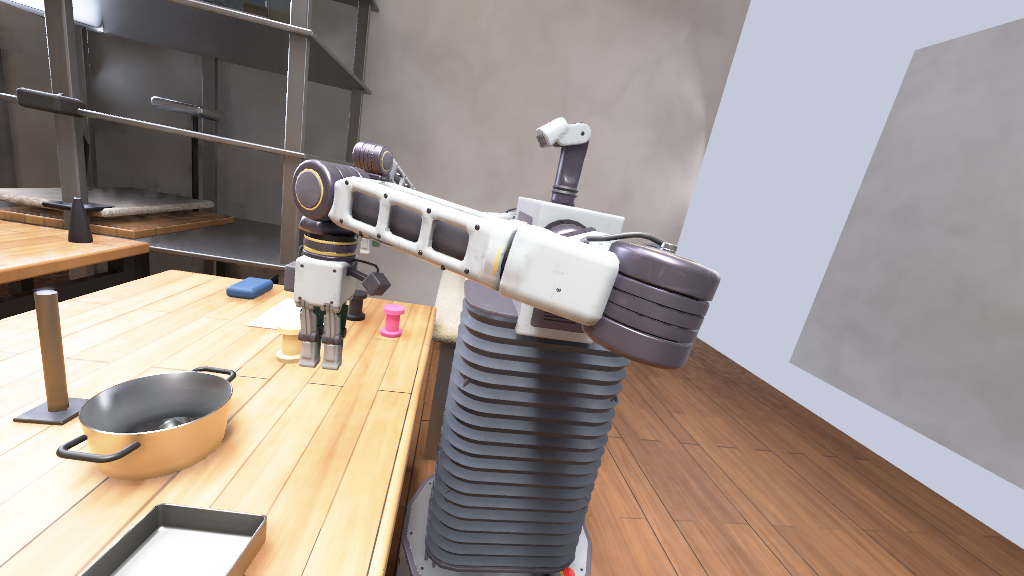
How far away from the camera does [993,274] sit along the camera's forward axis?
111.81 inches

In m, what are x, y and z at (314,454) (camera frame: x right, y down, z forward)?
(-0.354, 0.299, 0.672)

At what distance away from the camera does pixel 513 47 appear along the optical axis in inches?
118.52

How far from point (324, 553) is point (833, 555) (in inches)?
86.35

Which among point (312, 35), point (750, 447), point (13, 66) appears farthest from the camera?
point (13, 66)

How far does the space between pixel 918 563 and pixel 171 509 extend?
109.31 inches

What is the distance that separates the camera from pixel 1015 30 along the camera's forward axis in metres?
2.92

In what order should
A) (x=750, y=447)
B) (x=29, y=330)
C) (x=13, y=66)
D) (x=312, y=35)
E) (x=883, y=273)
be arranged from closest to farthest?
(x=29, y=330) < (x=312, y=35) < (x=750, y=447) < (x=13, y=66) < (x=883, y=273)

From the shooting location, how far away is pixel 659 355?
32.1 centimetres

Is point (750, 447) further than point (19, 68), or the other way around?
point (19, 68)

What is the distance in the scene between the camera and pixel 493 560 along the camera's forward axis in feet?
3.34

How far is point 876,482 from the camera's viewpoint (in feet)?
7.49

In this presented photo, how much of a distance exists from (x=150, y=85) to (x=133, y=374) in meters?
3.21

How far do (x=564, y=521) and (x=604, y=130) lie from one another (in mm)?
3095

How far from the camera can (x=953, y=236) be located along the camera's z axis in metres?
3.10

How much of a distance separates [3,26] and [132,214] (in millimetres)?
2031

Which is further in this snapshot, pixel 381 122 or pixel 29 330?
pixel 381 122

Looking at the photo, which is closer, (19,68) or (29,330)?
(29,330)

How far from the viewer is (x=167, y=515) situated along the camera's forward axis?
19.41 inches

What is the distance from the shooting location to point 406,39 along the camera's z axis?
290.2 centimetres

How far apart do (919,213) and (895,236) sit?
0.812 feet

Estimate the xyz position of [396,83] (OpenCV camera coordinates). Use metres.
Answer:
(-0.917, -1.623, 2.972)

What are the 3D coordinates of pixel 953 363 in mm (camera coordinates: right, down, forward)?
(3517, 601, 2983)
